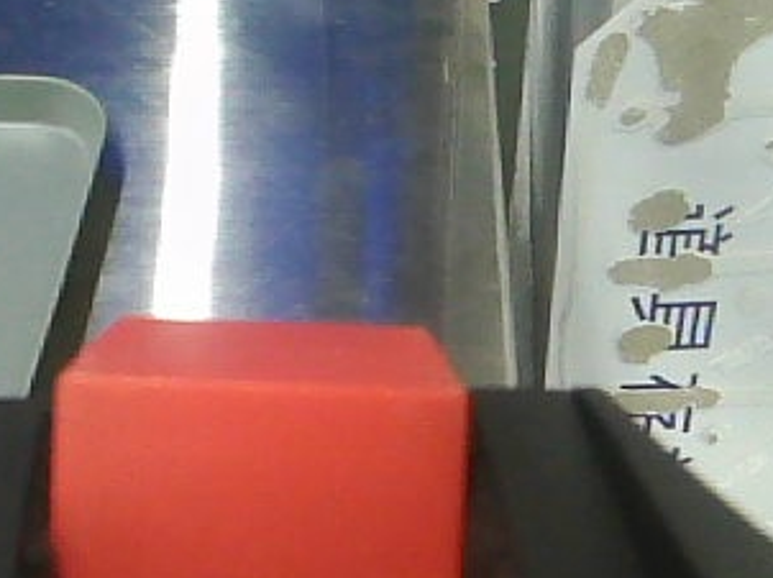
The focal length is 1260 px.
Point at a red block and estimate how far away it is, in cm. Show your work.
Location: (257, 497)
Endpoints: (55, 551), (459, 561)
Size in pixels = √((459 − 55)² + (561 − 551)²) = 404 px
True size ≈ 3.2 cm
Distance from the camera = focal length × true size ÷ size in pixels = 1260 × 3.2 ÷ 404 = 10.0 cm
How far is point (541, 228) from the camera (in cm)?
96.7
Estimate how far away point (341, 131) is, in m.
0.450
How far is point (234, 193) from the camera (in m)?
0.427
